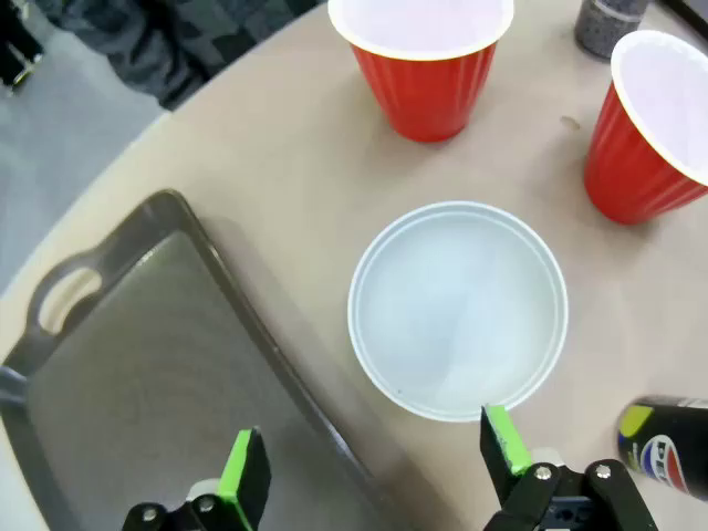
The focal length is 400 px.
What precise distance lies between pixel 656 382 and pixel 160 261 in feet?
1.208

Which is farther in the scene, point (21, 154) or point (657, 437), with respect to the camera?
point (21, 154)

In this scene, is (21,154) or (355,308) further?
(21,154)

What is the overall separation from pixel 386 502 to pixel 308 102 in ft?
0.911

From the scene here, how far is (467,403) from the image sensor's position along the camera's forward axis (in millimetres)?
219

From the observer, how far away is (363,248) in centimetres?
25.2

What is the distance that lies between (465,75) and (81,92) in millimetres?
1923

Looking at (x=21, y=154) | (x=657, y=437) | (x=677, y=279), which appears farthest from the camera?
(x=21, y=154)

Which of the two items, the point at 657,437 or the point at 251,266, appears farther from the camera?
the point at 251,266

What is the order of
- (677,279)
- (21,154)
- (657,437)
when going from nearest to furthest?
(657,437), (677,279), (21,154)

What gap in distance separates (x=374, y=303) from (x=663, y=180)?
18.2 centimetres

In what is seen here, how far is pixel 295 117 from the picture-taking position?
0.912ft

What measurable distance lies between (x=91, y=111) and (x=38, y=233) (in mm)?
571

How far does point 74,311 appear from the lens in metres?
0.259

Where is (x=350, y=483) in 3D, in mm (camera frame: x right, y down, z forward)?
(3, 128, 222)

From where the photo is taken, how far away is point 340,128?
274 mm

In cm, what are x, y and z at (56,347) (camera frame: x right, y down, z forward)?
(-22.5, 5.8, 25.3)

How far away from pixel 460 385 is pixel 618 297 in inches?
5.32

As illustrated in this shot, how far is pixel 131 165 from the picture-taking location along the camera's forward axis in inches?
11.16

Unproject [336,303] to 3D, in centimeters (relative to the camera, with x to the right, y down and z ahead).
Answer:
(-0.5, 1.8, 24.6)

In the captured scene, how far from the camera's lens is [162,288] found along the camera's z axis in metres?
0.258

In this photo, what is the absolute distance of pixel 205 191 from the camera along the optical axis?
272 mm

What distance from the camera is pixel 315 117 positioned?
0.910 feet
